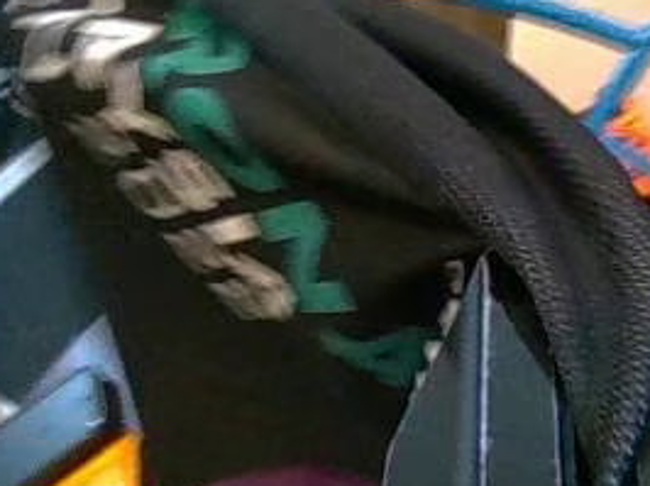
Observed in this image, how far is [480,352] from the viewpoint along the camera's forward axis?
0.253ft

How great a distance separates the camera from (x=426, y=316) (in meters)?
0.11

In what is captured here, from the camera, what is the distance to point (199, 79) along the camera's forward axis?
123mm

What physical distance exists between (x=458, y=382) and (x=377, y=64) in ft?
0.13

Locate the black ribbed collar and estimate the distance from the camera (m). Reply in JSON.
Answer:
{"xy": [585, 301], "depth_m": 0.079}

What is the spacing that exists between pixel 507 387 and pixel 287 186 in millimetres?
51

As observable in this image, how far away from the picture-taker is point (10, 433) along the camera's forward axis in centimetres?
75.2

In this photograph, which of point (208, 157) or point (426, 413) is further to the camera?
point (208, 157)

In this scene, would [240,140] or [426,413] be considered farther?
[240,140]

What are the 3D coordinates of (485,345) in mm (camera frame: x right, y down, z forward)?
(12, 8, 77)

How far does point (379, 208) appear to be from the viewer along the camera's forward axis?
10.9cm

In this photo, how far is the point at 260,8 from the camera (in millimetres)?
117

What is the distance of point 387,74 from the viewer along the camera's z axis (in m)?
0.10

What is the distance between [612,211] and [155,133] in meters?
0.07

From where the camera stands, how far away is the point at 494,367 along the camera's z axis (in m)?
0.08

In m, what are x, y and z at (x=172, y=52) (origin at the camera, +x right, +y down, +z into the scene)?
(-0.019, -0.024, 0.128)
